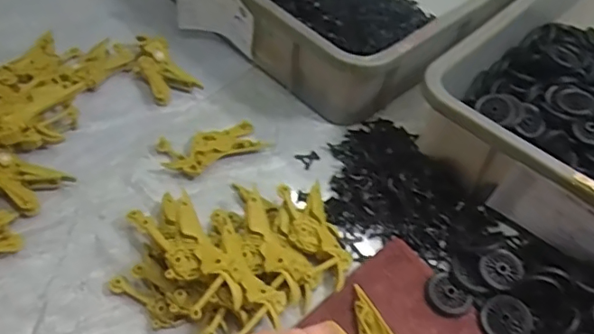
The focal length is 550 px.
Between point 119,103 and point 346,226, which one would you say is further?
point 119,103

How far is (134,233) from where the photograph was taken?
1.530 feet

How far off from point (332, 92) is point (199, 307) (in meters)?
0.26

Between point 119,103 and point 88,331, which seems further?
point 119,103

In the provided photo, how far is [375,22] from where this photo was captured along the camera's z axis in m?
0.66

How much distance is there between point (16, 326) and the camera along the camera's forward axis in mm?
403

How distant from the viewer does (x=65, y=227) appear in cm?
46.4

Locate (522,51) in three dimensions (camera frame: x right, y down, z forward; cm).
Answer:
(25.3, -12.9, 61.5)

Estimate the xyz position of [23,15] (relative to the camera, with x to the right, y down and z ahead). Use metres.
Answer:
(-0.330, -0.183, 0.663)

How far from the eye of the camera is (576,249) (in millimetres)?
472

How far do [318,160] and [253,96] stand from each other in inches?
4.38

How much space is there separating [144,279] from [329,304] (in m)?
0.15

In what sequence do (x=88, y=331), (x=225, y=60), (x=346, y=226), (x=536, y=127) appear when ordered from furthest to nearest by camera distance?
(x=225, y=60) > (x=536, y=127) > (x=346, y=226) > (x=88, y=331)

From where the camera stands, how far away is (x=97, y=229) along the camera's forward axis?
46.3 centimetres

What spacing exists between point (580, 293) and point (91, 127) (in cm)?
46.0

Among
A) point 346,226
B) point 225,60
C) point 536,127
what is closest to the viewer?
point 346,226

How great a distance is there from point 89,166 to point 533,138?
436 millimetres

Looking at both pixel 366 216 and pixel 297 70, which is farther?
pixel 297 70

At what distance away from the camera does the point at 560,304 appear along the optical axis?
0.43 meters

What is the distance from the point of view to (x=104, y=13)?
64.7cm

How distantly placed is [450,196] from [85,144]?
354 mm

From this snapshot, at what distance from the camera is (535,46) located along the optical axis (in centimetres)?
61.9

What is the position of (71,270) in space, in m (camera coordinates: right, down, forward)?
(-0.182, 0.084, 0.444)
